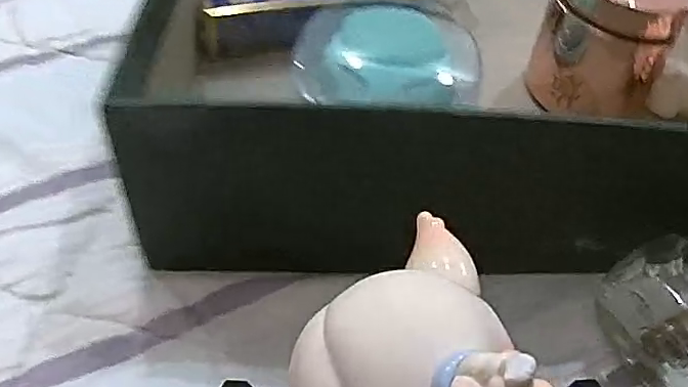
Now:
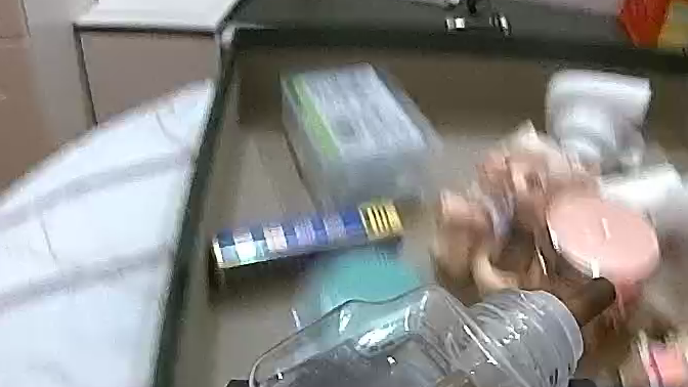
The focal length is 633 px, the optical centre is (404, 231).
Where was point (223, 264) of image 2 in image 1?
[213, 15]
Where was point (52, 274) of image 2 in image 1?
[17, 53]
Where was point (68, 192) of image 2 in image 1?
out of view
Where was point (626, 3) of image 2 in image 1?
out of view
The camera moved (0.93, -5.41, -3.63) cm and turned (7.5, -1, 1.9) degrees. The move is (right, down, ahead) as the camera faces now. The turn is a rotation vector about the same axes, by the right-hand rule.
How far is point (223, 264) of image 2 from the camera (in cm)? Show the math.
In image 1: (213, 15)
Lens distortion: too large to triangulate
Depth ≈ 24.0 cm
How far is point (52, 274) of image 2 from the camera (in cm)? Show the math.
In image 1: (17, 53)
Lens distortion: too large to triangulate
Depth ≈ 24.3 cm
